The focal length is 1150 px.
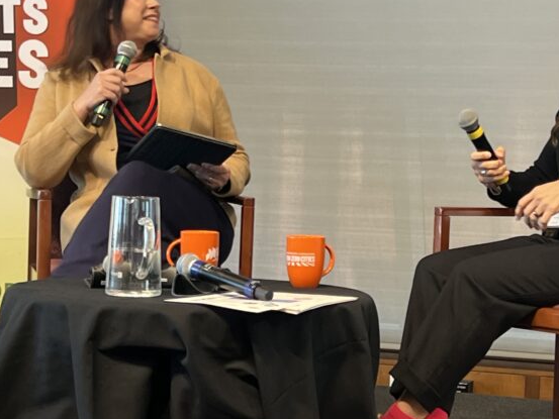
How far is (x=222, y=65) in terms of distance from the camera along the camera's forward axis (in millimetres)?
3874

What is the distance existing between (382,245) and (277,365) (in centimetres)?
184

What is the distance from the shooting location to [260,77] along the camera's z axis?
12.6 feet

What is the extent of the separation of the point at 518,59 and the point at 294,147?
78 cm

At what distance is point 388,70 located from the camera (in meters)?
3.70

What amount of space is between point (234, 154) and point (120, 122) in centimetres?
30

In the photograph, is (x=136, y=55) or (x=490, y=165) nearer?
(x=490, y=165)

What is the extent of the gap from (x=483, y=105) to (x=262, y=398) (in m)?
1.92

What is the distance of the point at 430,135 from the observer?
366cm

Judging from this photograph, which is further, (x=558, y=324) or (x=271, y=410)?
(x=558, y=324)

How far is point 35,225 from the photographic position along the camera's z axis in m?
2.98

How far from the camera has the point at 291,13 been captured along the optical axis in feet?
12.4

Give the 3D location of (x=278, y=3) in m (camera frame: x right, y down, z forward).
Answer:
(0.00, -0.68, 3.80)

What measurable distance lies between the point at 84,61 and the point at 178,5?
3.25 feet

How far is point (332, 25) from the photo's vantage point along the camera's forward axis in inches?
148

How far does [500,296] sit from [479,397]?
123cm

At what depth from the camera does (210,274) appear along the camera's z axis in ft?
6.60

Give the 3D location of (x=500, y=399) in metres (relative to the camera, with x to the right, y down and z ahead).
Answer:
(0.67, 0.58, 3.44)

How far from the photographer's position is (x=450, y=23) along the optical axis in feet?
11.9

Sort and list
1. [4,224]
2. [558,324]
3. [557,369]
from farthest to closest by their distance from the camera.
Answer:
[4,224] > [557,369] > [558,324]

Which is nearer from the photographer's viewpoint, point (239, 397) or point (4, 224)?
point (239, 397)

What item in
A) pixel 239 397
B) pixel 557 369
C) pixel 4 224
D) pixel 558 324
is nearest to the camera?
pixel 239 397

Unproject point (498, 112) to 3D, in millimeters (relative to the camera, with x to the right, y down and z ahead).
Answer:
(691, -306, 3590)
